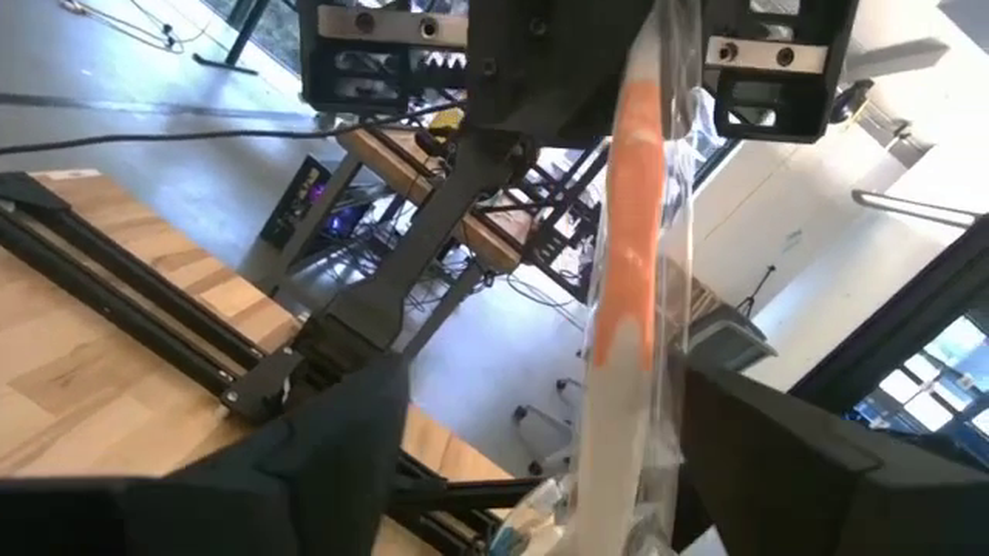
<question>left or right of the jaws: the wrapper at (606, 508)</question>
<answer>right</answer>
